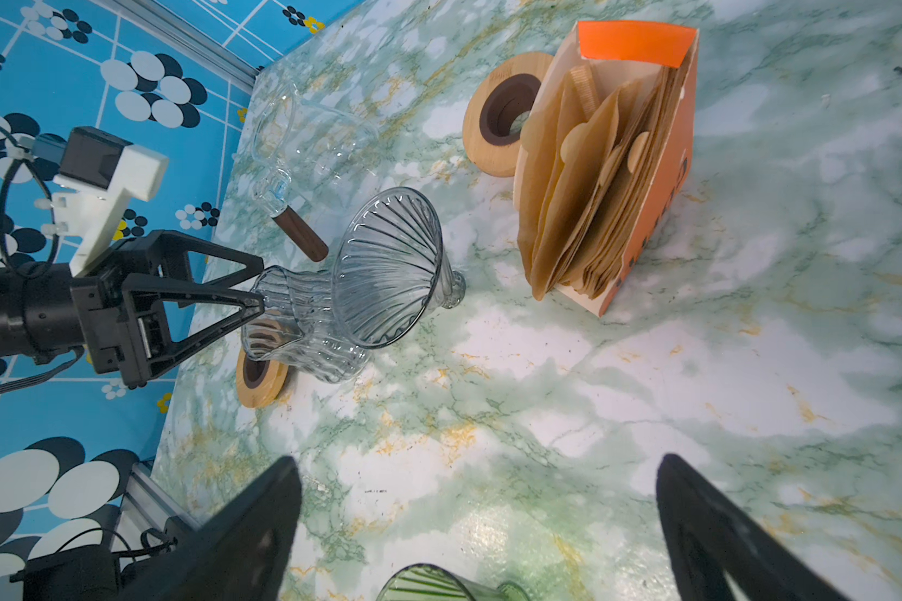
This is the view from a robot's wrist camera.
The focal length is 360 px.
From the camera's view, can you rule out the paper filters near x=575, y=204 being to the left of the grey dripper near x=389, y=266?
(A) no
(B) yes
B
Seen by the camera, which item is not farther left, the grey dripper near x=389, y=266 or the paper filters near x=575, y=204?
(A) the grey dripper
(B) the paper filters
B
